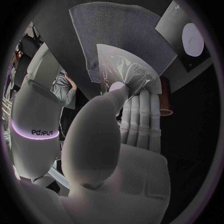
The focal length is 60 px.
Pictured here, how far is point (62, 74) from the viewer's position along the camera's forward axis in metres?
0.900

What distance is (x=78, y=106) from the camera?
57.47 inches

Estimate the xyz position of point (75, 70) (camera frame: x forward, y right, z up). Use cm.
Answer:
(27.8, -20.2, 18.3)

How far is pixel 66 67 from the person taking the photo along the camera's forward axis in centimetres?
25.6

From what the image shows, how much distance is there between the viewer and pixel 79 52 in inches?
7.07

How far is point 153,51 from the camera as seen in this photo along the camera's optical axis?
0.123 meters

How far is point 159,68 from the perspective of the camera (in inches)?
6.27

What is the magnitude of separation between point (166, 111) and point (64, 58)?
1.566 ft

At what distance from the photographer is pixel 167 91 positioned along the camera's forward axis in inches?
6.58

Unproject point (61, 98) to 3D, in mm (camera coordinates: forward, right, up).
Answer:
(861, -881, 188)

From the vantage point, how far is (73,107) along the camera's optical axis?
4.316ft

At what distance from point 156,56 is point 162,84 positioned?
87mm

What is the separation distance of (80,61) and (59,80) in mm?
1078

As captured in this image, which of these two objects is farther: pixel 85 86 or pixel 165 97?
pixel 85 86

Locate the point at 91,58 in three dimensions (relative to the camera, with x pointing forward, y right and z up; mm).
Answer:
(203, -81, 165)

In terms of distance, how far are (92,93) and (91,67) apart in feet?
0.976

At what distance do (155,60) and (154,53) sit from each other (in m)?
0.022

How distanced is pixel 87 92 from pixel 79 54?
35.8cm

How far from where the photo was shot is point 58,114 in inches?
9.46
